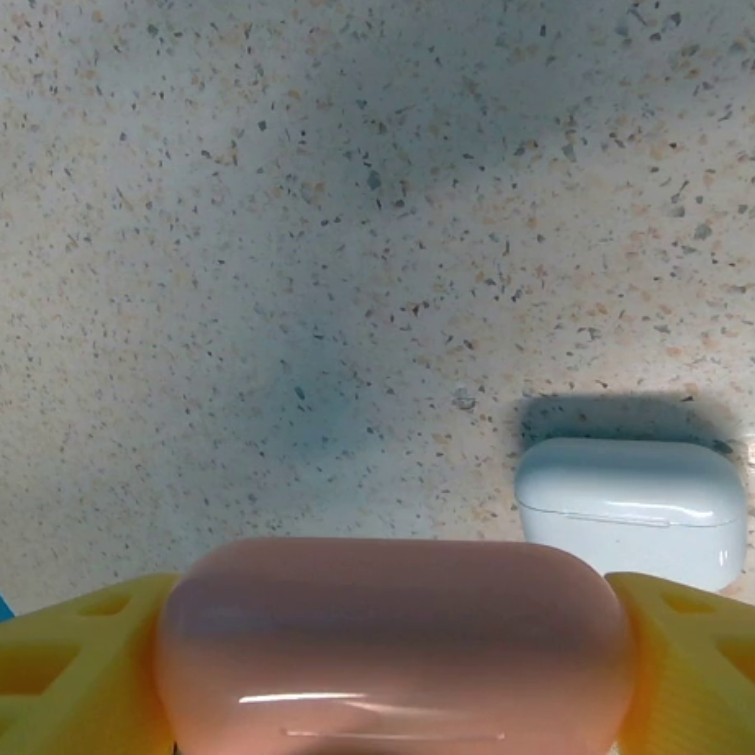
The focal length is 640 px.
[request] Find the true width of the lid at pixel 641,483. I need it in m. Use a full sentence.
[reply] The real width of the lid at pixel 641,483 is roughly 0.021m.
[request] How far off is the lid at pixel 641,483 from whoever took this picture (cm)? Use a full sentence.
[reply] The camera sees the lid at pixel 641,483 at a depth of 16.1cm.
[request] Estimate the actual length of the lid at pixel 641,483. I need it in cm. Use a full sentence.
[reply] The longest measurement of the lid at pixel 641,483 is around 5.6cm.
